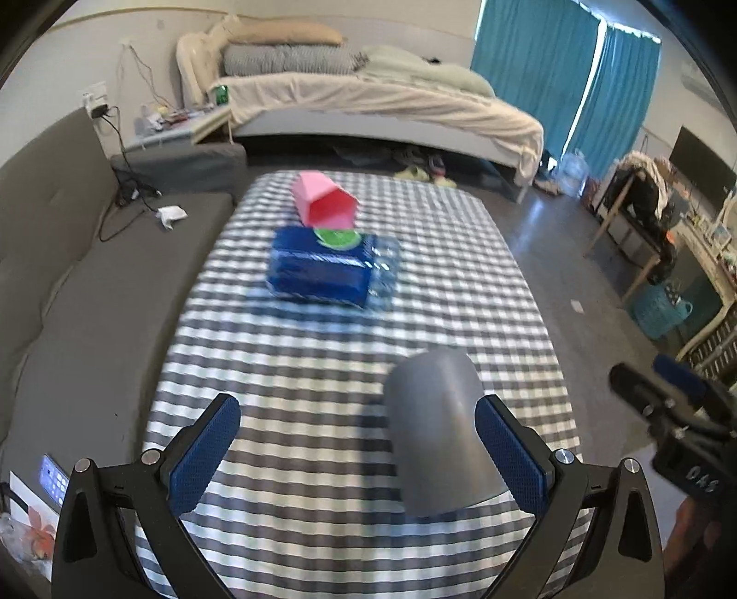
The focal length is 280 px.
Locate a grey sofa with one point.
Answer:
(69,277)

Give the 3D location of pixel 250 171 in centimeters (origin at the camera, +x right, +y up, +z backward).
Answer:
(-63.8, 86.3, -145.4)

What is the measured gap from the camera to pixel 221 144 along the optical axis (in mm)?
711

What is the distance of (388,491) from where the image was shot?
17.6 centimetres

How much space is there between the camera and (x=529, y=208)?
1.611 meters

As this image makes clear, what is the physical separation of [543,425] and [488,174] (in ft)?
6.494

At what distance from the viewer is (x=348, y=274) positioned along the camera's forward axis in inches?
8.89

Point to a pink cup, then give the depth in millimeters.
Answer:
[323, 203], 295 millimeters

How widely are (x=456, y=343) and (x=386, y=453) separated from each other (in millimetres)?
124

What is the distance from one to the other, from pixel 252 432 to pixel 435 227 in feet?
1.110

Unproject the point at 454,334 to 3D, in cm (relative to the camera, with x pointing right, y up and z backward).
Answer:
(9.5, -1.8, -26.6)

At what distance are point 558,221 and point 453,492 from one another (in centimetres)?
217.9

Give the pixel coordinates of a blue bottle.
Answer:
(323, 272)

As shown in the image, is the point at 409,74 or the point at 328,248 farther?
the point at 409,74

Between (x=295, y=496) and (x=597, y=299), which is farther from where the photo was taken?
(x=597, y=299)

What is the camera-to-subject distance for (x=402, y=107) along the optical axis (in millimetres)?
1189

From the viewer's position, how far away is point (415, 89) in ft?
3.656

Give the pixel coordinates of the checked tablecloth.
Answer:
(323,360)

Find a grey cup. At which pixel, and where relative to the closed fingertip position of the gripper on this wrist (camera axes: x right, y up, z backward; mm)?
(438,429), offset (46, -30, -17)

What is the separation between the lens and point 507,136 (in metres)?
1.226

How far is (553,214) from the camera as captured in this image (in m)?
1.647

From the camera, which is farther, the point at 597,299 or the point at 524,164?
the point at 524,164
